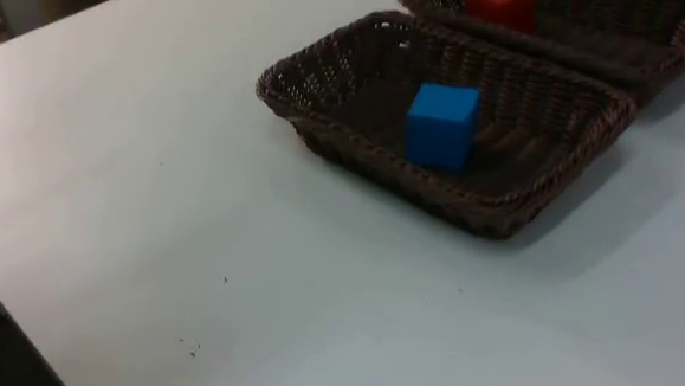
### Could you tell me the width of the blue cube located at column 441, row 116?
about 5.6 centimeters

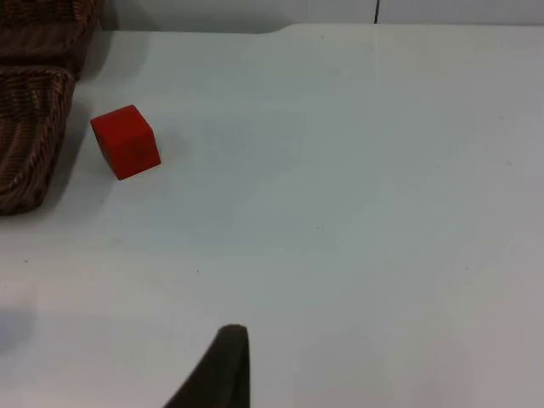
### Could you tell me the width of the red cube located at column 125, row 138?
about 5.5 centimeters

